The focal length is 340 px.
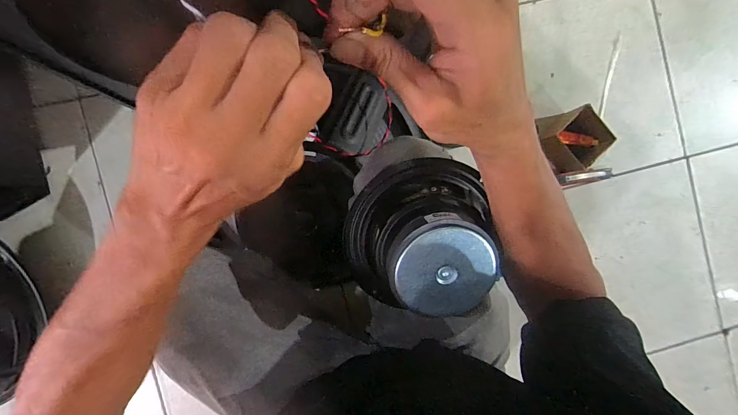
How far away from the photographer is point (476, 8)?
5.41 inches

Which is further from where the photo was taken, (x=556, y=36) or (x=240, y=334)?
(x=556, y=36)

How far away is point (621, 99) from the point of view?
75.1cm

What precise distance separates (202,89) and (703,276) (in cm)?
107.5

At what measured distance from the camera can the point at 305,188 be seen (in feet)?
1.398

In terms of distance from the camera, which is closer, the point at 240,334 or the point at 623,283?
the point at 240,334

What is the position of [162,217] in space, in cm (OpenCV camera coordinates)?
(-11.3, 0.6, 18.6)

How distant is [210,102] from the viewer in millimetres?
139

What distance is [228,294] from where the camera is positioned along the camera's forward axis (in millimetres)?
349

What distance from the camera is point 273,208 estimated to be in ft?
1.339

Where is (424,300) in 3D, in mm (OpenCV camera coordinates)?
(50, 83, 303)

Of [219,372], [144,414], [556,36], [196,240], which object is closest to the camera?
[196,240]

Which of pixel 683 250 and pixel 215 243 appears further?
pixel 683 250

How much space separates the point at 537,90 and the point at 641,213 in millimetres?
362

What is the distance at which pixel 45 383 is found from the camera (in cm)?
21.3

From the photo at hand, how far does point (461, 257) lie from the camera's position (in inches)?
11.42

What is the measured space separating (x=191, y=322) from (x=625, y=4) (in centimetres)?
95.3

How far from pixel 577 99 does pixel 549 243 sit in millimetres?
592

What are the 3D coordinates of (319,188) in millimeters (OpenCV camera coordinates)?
(-63, -25, 433)

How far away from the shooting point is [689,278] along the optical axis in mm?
770

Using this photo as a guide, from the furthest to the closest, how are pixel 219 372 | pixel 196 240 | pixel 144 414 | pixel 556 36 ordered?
pixel 556 36 > pixel 144 414 > pixel 219 372 > pixel 196 240

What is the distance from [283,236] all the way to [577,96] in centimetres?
68.9

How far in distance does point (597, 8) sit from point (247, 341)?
0.895m
